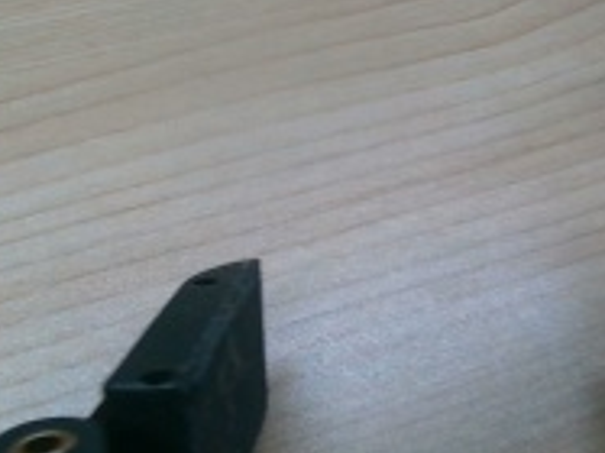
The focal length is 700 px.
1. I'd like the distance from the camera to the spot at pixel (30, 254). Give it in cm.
That's 12.8 cm.
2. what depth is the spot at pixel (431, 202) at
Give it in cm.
Looks like 12.7 cm.
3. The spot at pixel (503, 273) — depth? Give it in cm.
It's roughly 11.8 cm from the lens.
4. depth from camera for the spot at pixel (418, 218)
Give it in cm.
Maybe 12.5 cm.
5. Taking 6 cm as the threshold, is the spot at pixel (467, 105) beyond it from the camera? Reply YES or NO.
YES
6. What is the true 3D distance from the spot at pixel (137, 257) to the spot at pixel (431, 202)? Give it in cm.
About 5.3 cm.
